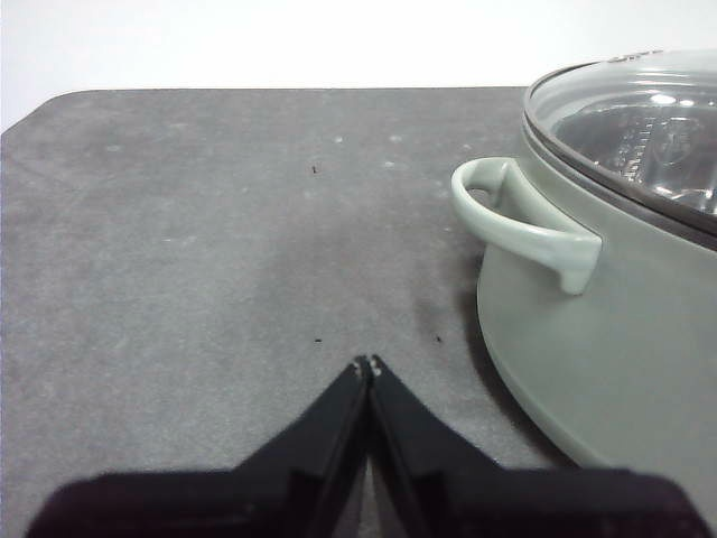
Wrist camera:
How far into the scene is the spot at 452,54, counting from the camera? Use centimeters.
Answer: 70 cm
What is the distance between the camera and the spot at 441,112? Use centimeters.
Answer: 63 cm
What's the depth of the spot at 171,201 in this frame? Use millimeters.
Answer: 428 mm
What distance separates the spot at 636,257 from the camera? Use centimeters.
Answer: 17 cm
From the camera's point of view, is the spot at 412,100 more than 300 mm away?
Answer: yep
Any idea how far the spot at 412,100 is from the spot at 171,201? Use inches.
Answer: 14 in
